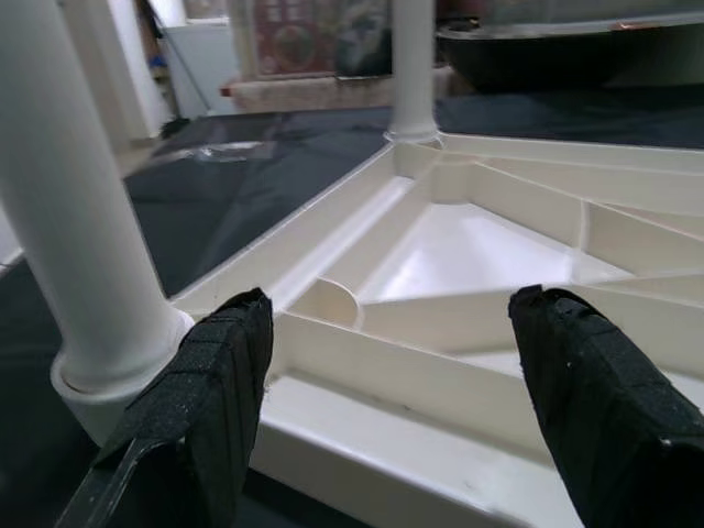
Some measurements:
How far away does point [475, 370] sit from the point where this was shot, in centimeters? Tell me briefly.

Relative to the camera, point [475, 370] sits at a depth of 15.7 cm.

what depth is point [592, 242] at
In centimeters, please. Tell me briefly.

Along the camera's viewing axis, point [592, 242] is 27.0 cm out.

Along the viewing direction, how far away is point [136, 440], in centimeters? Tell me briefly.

Looking through the camera, point [136, 440] is about 5.8 cm away.

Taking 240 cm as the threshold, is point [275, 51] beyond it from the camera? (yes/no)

no

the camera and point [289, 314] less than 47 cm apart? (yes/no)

yes

